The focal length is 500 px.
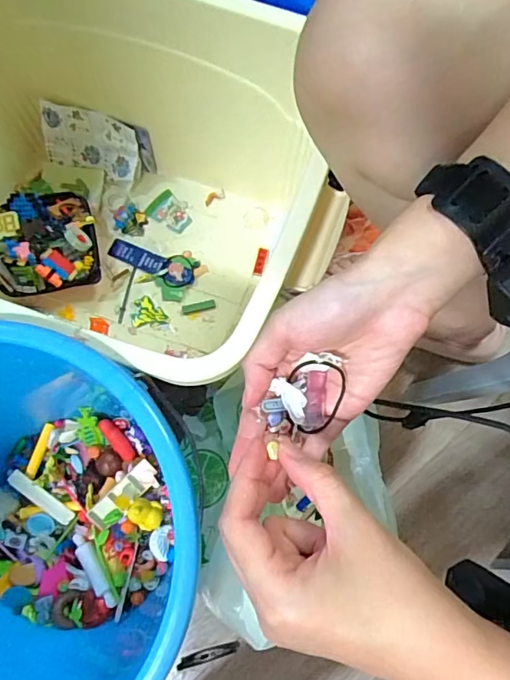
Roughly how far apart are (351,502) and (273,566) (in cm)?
4.8

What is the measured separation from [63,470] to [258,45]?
535 mm

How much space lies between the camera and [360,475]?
541 millimetres

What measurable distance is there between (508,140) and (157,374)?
0.285m

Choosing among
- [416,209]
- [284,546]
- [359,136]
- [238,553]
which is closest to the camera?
[238,553]

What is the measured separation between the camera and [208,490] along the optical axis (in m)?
0.552

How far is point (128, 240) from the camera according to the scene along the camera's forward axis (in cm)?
76.2

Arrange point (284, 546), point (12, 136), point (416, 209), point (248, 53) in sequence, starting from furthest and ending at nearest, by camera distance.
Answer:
1. point (12, 136)
2. point (248, 53)
3. point (416, 209)
4. point (284, 546)

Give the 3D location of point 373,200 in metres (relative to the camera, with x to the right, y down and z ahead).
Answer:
(0.094, -0.109, 0.403)

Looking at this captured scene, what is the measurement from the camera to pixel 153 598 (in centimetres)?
57.6

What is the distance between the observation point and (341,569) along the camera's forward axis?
219mm

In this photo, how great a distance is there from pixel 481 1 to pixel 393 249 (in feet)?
0.484

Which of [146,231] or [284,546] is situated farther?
[146,231]

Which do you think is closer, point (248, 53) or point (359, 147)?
point (359, 147)

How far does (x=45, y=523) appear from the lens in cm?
61.3

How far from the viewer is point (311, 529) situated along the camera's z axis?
0.841ft

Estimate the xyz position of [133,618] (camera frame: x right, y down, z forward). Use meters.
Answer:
(-0.140, 0.322, 0.563)

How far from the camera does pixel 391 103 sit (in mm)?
315

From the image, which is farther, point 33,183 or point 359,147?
point 33,183

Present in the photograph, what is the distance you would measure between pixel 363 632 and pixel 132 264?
631mm

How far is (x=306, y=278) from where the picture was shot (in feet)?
1.587

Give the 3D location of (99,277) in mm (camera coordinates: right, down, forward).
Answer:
(-226, -90, 731)

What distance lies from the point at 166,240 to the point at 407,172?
480mm
